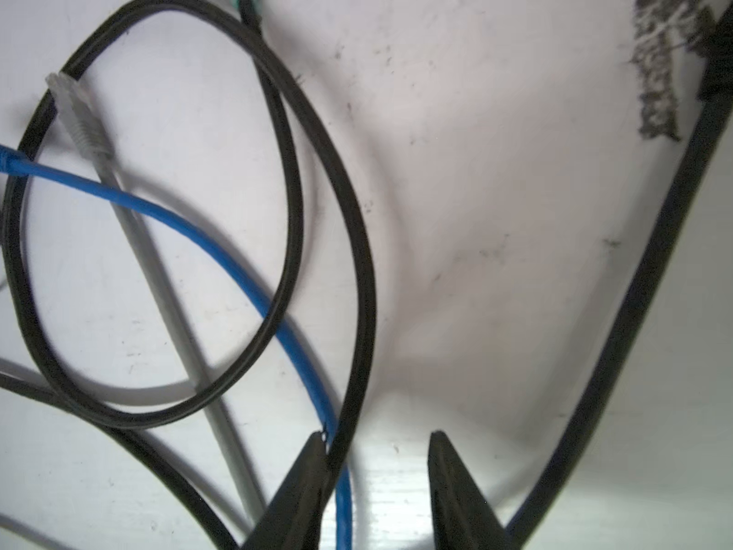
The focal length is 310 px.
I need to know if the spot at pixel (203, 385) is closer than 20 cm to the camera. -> Yes.
